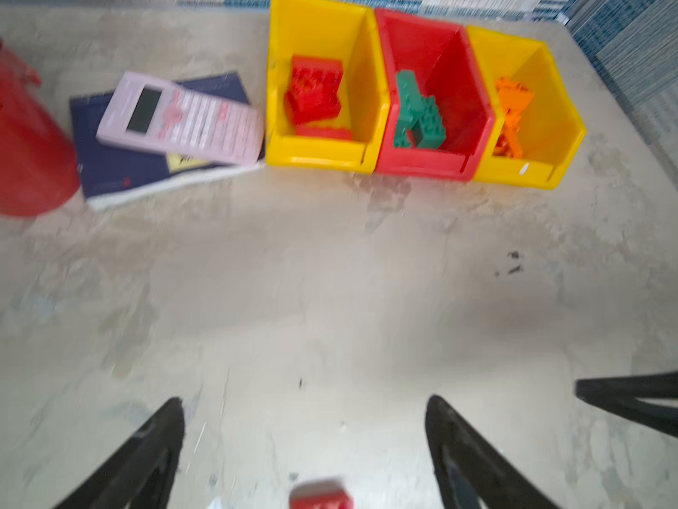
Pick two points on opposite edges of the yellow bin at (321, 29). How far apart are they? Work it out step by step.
Real size ≈ 12.1 cm
Edge pixels: (267, 84), (387, 87)
Size in the image = √((387 - 267)² + (87 - 84)²) = 120 px
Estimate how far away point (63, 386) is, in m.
0.225
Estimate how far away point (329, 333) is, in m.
0.275
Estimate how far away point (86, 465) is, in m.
0.211
